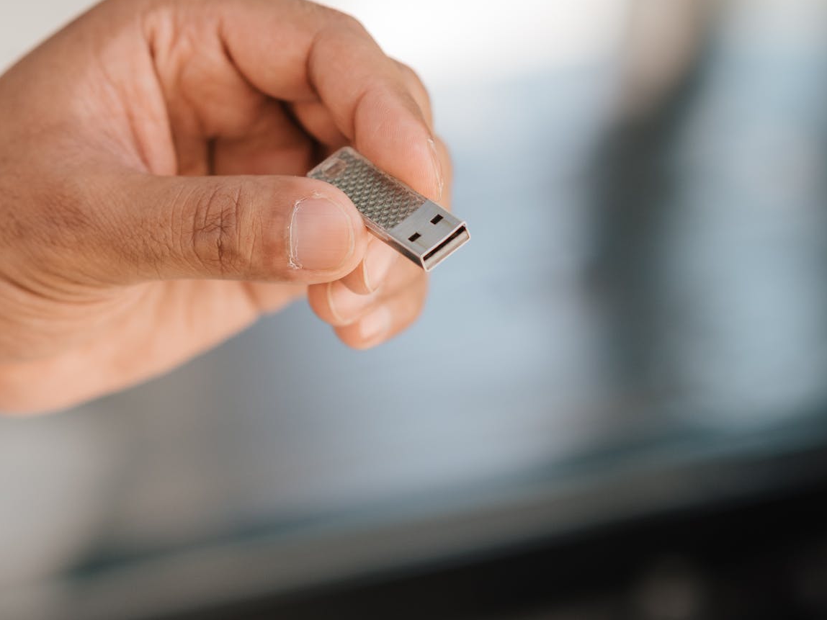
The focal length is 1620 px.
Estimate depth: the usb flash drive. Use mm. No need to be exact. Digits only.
301
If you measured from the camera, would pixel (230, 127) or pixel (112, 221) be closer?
pixel (112, 221)
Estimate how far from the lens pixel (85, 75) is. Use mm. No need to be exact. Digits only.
336
